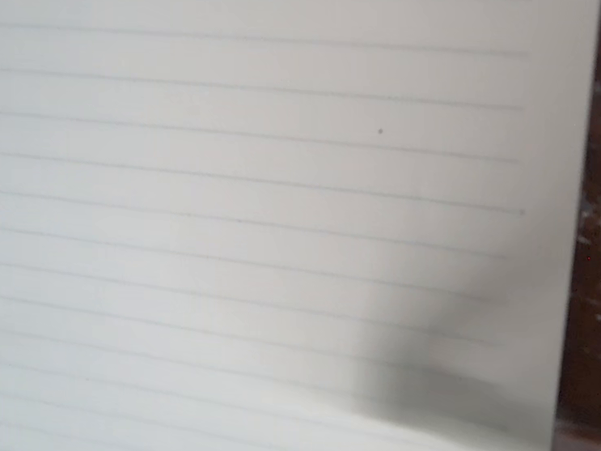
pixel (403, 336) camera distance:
10.7 cm
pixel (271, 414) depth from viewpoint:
12.6 cm
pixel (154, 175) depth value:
11.9 cm
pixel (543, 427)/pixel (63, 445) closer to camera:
pixel (543, 427)
